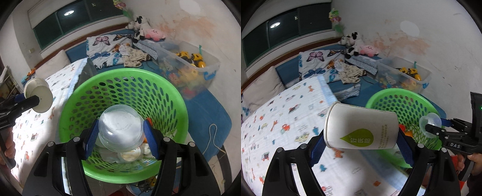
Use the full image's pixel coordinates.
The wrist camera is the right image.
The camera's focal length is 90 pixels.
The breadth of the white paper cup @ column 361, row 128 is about 2.0 inches.
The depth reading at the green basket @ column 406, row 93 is 12.7 inches.
